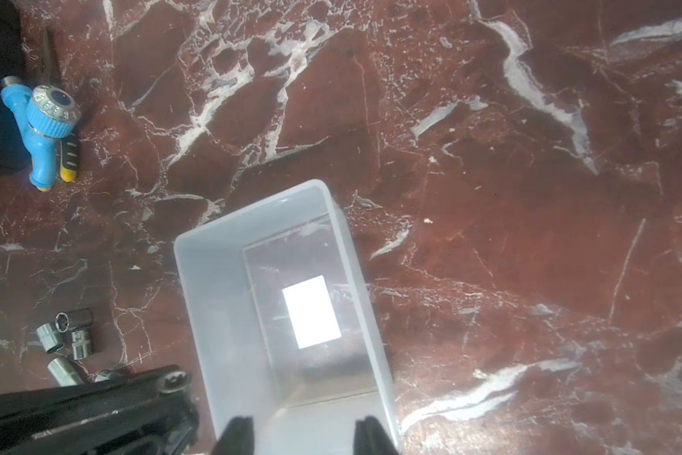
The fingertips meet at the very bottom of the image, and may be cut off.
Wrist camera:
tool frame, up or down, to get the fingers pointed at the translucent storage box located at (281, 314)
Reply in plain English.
It's down.
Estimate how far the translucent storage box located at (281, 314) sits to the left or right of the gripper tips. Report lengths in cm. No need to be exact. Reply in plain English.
Maybe 2 cm to the left.
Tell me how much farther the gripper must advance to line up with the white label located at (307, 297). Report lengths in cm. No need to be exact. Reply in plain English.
16 cm from the fingertips.
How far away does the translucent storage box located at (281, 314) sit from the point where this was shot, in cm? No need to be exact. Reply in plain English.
27 cm.
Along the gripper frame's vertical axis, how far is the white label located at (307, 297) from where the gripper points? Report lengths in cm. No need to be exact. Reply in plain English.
The gripper should go 7 cm down.
